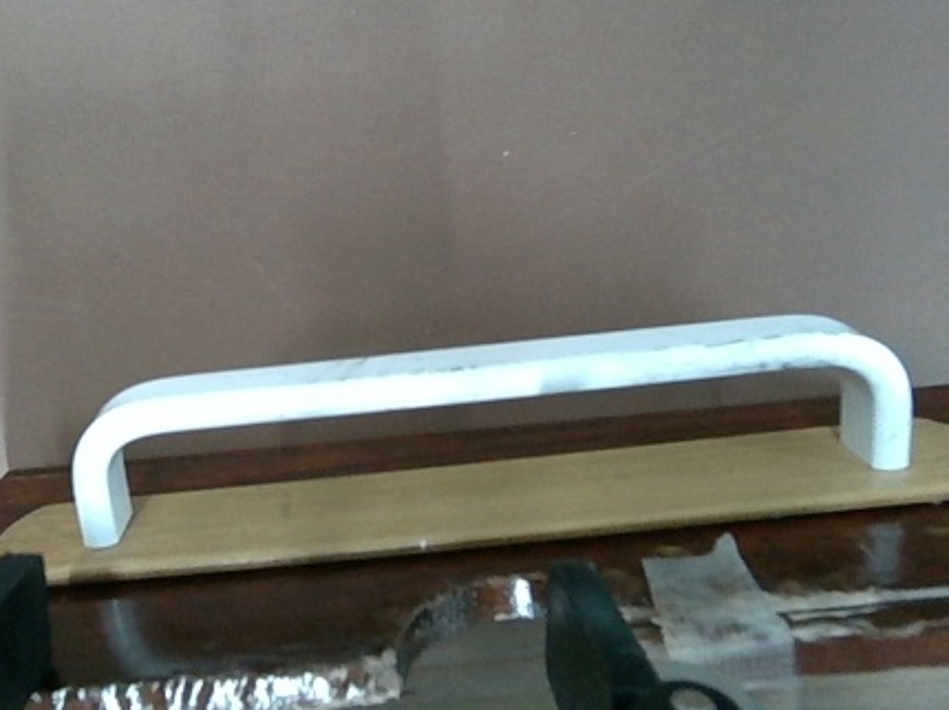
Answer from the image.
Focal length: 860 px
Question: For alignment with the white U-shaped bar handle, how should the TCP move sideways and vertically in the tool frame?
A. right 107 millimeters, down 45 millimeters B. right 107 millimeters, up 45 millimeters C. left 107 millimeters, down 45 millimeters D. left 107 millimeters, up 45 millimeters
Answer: B

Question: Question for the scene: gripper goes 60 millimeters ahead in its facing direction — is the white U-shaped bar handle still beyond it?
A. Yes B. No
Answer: B

